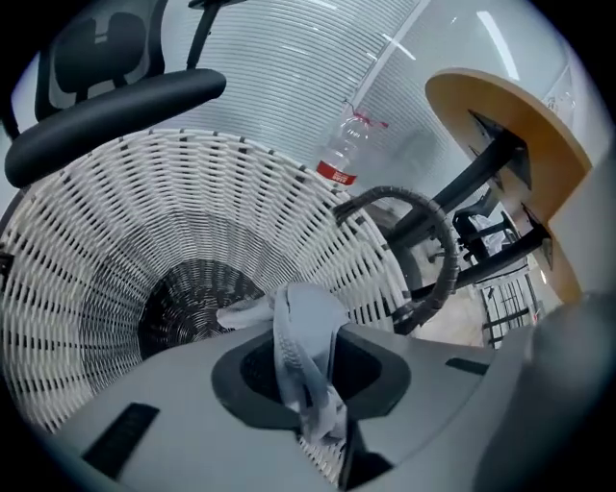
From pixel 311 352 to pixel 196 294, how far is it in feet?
1.160

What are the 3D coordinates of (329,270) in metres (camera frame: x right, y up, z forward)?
(0.026, -0.027, 0.178)

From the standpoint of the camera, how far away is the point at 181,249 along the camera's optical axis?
0.252m

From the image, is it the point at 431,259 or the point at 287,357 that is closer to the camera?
the point at 287,357

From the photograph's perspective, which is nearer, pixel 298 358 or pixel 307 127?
pixel 298 358

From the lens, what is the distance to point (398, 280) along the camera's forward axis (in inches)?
4.31

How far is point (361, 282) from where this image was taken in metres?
0.143

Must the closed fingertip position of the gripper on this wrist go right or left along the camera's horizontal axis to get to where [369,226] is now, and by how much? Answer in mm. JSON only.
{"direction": "right", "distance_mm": 49}

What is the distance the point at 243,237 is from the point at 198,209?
92 mm

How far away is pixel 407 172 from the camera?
83.9 centimetres

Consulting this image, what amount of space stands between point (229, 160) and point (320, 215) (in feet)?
0.435

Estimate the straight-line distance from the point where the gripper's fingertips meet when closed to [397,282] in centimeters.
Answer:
7.1

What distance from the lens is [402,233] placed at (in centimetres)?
91.3

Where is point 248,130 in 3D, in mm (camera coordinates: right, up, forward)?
(-318, 636, 618)

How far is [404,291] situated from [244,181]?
0.697 feet

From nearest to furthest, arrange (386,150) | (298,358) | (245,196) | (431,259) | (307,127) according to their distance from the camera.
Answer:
(298,358) < (245,196) < (307,127) < (386,150) < (431,259)

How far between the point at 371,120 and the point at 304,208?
603 millimetres

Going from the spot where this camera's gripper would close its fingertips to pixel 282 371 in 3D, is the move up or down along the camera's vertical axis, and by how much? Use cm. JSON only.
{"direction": "down", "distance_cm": 2.6}

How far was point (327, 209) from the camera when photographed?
0.498 feet

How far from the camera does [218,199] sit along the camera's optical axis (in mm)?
194

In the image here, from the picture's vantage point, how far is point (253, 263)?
0.288 metres

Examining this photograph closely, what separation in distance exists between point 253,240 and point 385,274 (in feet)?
0.688

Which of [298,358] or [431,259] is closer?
[298,358]

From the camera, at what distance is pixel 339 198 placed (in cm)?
14.0

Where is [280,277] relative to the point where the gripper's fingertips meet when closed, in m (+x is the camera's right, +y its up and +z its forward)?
(-0.060, 0.001, 0.154)

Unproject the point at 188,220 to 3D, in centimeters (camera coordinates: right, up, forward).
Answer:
(-21.7, 5.1, 21.7)

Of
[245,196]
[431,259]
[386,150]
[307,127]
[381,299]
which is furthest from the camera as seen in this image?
[431,259]
